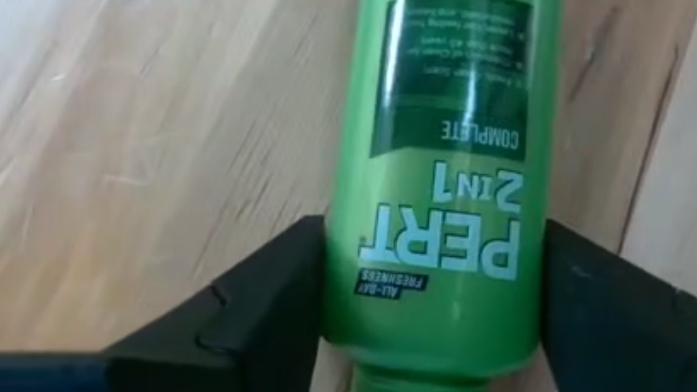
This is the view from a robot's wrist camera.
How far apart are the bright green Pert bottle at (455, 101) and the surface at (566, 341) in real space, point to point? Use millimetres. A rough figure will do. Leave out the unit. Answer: 42
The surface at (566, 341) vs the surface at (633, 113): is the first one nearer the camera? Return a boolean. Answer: True
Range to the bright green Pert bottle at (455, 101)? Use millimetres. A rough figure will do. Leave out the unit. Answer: 92
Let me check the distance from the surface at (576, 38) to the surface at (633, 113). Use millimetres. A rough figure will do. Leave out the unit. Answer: 21
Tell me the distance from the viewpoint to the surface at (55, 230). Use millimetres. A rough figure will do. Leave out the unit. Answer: 109
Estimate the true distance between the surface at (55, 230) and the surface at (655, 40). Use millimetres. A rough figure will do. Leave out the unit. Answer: 133
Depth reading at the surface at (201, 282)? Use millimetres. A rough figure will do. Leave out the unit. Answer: 110
